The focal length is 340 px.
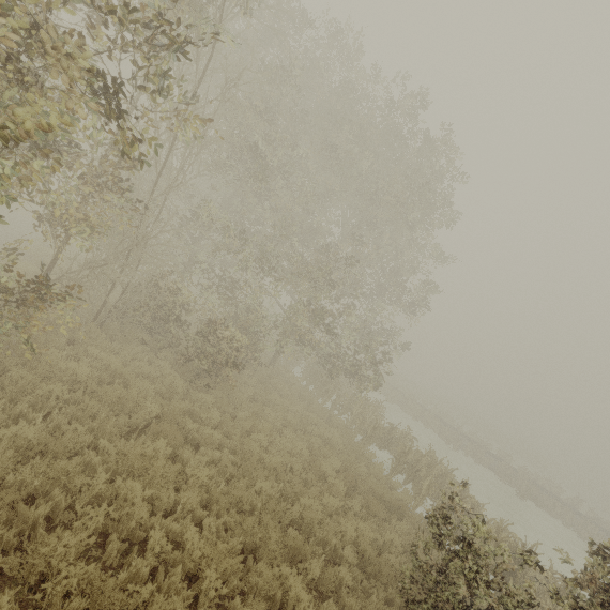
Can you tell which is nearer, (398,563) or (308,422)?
(398,563)

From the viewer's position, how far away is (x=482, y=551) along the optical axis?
16.3ft

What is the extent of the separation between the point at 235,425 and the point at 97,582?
19.9ft

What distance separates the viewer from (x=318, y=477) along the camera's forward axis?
1077 centimetres

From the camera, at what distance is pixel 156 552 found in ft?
17.3

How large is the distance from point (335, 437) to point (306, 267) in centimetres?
703

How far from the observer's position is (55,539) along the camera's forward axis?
4532 mm

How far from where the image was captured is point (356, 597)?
7.17 m

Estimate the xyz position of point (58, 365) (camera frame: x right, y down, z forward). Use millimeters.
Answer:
(-5713, 1392, 8246)

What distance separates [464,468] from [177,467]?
26.3 meters

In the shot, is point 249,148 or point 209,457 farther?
point 249,148

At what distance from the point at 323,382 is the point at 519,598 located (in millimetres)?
14615

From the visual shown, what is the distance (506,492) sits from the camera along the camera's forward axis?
87.1ft

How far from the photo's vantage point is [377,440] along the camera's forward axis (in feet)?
57.8

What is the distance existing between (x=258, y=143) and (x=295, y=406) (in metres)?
10.7

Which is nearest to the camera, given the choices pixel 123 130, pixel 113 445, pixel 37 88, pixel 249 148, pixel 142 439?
pixel 37 88

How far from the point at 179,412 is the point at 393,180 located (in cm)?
1188

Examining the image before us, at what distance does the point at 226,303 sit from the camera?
1514 cm

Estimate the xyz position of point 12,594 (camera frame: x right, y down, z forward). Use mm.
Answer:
(-3351, 3319, 4160)

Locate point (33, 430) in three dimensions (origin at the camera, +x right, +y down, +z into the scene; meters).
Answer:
(-4.62, 2.14, 6.11)

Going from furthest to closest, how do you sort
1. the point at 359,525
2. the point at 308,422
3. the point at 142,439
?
the point at 308,422, the point at 359,525, the point at 142,439

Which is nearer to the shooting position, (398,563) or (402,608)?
(402,608)

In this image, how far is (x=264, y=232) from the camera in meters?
17.2
